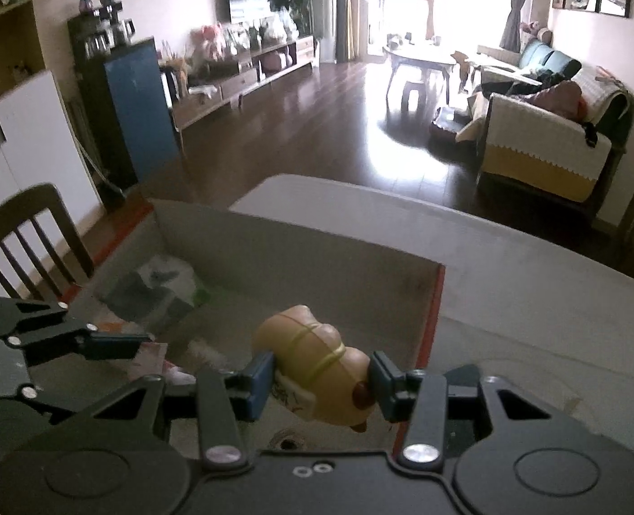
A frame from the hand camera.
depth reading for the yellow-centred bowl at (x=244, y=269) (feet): yellow-centred bowl not visible
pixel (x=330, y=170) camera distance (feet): 6.5
